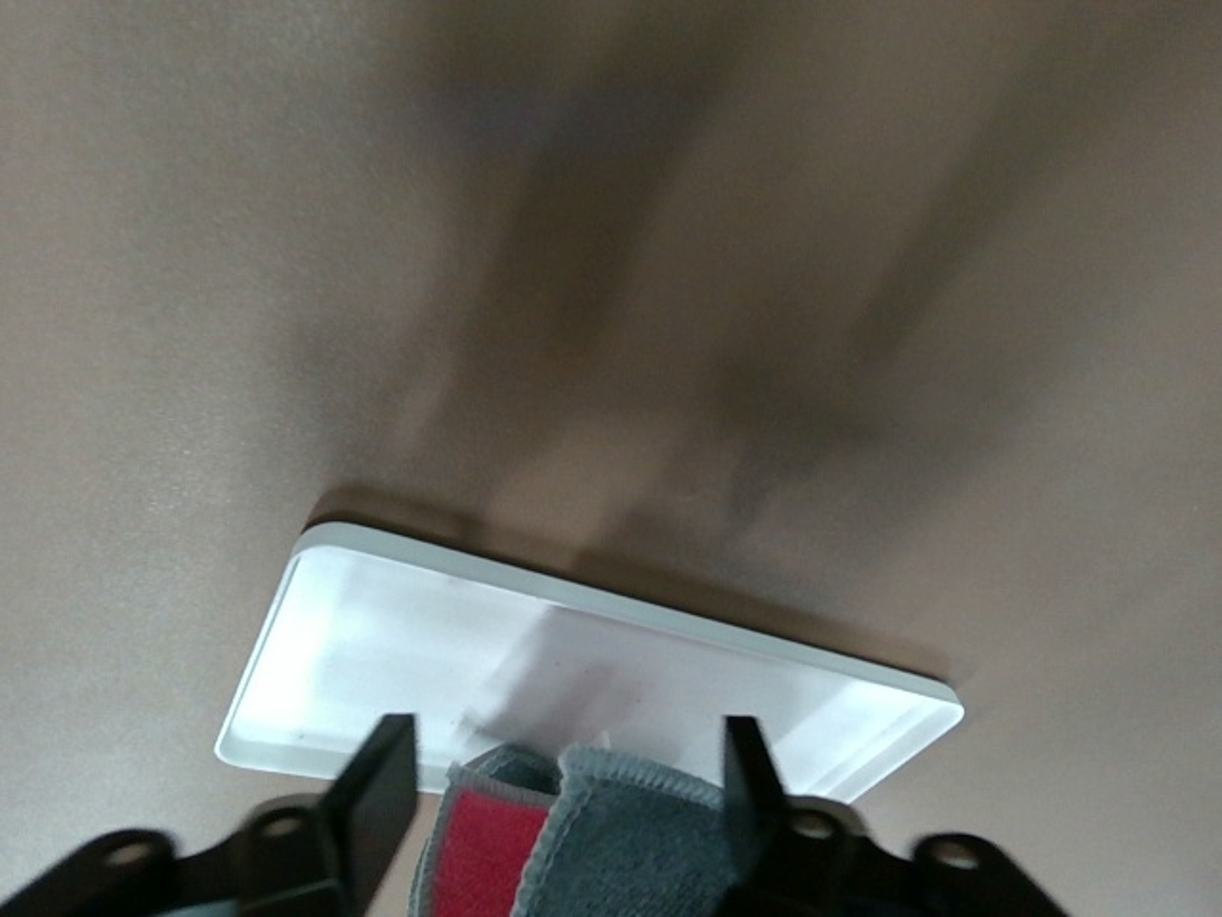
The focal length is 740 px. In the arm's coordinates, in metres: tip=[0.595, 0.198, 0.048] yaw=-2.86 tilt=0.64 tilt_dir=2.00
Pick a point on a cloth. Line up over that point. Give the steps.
Cloth: pixel (573, 841)
Spot straight below the gripper: (570, 746)
Gap right in the image ~ -0.001 m
Gap up in the image ~ 0.003 m
Image right, in the arm's axes = (cos(yaw), sin(yaw)) = (cos(-2.86), sin(-2.86)) = (-0.961, -0.278)
Image up, in the arm's axes = (-sin(yaw), cos(yaw)) = (0.278, -0.961)
Move = gap right * image right + gap up * image up = -0.001 * (-0.961, -0.278) + 0.003 * (0.278, -0.961) = (0.002, -0.003) m
New position = tip + move = (0.595, 0.198) + (0.002, -0.003) = (0.597, 0.195) m
Length of the move = sqrt(0.002**2 + (-0.003)**2) = 0.004 m
Lined up before moving (within 0.02 m)? 0.004 < 0.02, so yes
